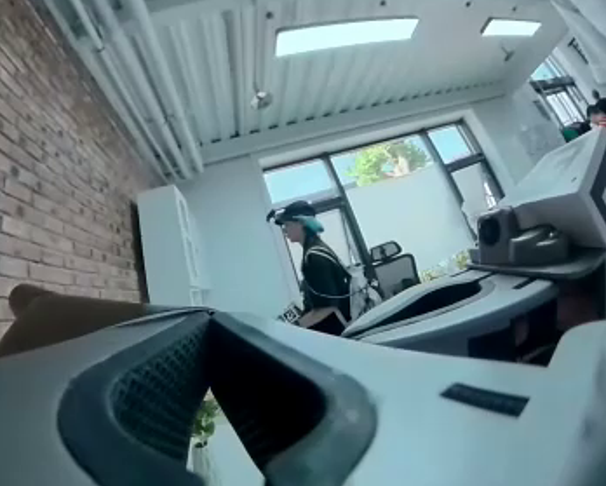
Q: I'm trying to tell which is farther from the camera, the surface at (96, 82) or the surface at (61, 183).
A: The surface at (96, 82)
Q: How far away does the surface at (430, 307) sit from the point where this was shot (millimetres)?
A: 170 millimeters
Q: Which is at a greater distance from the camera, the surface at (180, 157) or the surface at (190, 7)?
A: The surface at (180, 157)
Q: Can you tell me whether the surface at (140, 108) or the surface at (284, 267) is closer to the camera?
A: The surface at (140, 108)
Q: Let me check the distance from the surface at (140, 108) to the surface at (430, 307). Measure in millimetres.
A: 2081 millimeters
